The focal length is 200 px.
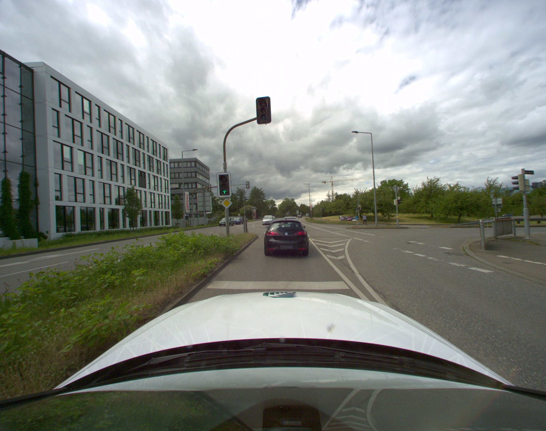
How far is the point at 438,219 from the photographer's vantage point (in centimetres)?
3796

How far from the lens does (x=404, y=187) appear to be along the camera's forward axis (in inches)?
2095

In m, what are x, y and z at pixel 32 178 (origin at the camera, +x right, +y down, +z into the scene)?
(-25.79, -3.71, 21.54)

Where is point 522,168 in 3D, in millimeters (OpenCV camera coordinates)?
(12839, -2390, 10671)

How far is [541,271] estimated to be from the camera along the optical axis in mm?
5002

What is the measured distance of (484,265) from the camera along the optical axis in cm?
581

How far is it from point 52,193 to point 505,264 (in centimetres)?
3452

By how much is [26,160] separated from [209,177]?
56515 millimetres

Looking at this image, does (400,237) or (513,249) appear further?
(400,237)

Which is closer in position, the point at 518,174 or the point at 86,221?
the point at 518,174

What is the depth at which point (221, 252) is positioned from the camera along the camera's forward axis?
22.8 feet

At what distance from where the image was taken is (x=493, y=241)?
9.41 m

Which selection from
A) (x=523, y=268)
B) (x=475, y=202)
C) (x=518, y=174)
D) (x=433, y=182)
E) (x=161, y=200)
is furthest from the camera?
(x=161, y=200)

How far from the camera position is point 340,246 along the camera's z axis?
1007 centimetres

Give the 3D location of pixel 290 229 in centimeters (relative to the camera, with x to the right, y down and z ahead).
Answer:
(50, 53, 739)

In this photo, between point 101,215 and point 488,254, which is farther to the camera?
point 101,215

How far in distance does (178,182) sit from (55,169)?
42863 mm

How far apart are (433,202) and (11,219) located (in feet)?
173

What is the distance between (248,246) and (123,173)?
32.9 meters

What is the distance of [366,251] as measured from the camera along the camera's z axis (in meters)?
8.46

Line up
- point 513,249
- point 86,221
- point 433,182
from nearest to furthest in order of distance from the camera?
point 513,249 < point 86,221 < point 433,182

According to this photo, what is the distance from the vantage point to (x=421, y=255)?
753 centimetres

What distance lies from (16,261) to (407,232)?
21.8 metres
